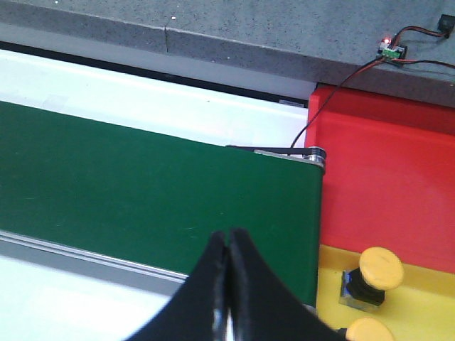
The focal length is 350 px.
Operator: Depth-wise, which is further back, the red tray seen at (389, 190) or the yellow tray seen at (417, 310)? Answer in a sentence.
Robot: The red tray is the farther one.
Operator: Please work out how wide the yellow button seen at (381, 268) is. No need to be exact. Tell me briefly.
Robot: About 4 cm, judging by the image.
Operator: Estimate how far the yellow button seen at (381, 268) lies from the yellow tray seen at (417, 310) in the physical scene. No need to be exact. Tell me briefly.
Robot: Somewhere around 10 cm.
Operator: How far is the yellow button seen at (381, 268) from me, looking through this camera? No need to be exact. Tell me briefly.
Robot: Approximately 31 cm.
